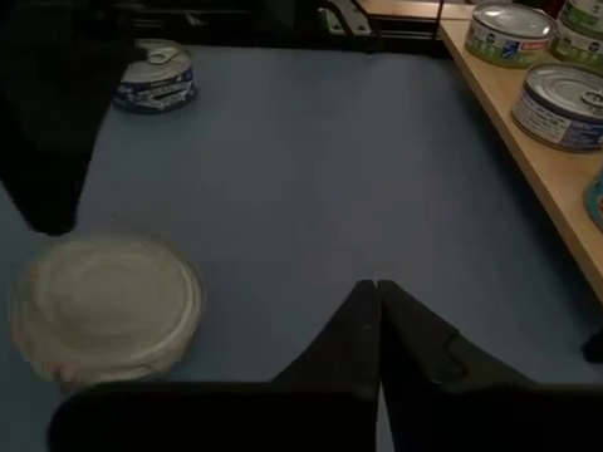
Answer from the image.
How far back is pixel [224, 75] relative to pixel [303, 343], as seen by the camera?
202 millimeters
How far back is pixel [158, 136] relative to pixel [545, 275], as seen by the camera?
94 millimeters
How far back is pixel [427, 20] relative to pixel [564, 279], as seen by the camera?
254 millimeters
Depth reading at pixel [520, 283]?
272 millimeters
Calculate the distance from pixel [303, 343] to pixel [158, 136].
233 millimeters
